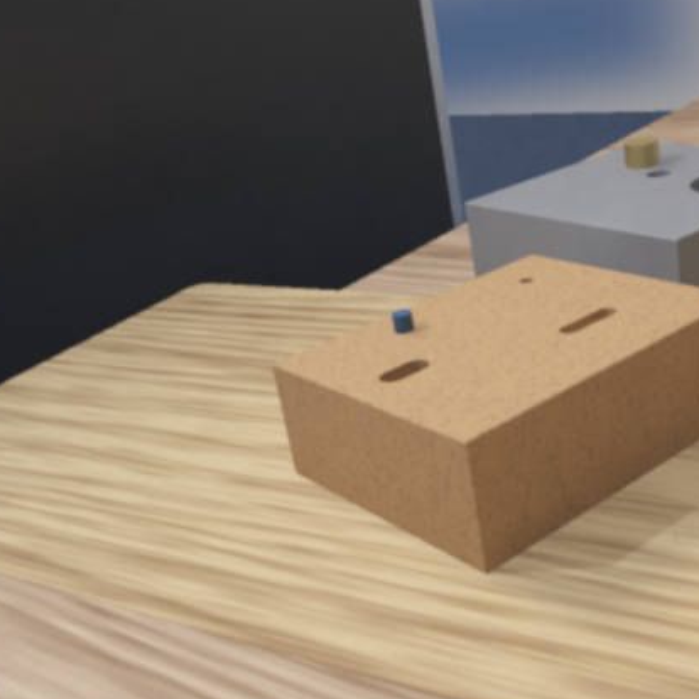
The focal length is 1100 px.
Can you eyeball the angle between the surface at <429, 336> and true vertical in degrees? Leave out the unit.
90

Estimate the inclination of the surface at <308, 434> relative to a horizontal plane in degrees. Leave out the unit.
90

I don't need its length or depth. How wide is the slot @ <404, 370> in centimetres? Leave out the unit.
1.0

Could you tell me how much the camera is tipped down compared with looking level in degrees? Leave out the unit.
21

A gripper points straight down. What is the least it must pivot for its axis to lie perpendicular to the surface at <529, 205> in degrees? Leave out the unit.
1

